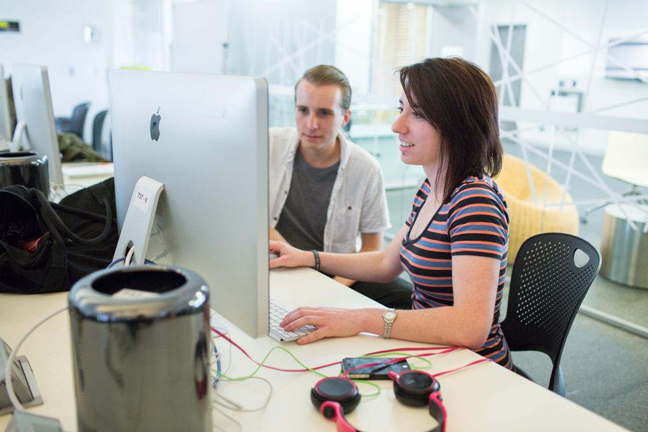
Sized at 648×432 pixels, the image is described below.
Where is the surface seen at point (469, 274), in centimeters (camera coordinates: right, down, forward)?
(31, 12, 124)

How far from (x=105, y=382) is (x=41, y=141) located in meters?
1.72

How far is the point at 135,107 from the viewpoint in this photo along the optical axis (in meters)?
1.19

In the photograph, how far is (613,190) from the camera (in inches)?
120

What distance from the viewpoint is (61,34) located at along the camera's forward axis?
23.2 feet

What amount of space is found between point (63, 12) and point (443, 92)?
6945mm

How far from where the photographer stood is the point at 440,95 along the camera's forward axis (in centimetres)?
141

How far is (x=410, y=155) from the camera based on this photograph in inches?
58.9

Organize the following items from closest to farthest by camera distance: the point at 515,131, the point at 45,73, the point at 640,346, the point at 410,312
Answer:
the point at 410,312 → the point at 45,73 → the point at 640,346 → the point at 515,131

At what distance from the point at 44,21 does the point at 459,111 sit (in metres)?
6.94

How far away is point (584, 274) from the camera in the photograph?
143 centimetres

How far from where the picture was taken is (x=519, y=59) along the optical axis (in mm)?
3369

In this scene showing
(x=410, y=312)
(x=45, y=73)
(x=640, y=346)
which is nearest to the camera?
(x=410, y=312)

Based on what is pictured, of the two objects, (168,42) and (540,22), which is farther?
(168,42)

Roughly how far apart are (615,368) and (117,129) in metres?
2.39

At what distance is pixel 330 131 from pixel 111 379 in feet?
5.53

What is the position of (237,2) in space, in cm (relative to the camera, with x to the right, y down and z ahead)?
(-88, -217, 598)

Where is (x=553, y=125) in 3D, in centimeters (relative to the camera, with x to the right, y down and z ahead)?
(123, -49, 315)

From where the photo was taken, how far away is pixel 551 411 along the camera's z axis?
1.00 metres

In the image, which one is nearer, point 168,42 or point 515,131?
point 515,131

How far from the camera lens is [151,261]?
125 cm

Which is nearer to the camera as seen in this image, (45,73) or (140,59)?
(45,73)

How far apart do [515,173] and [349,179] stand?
1843mm
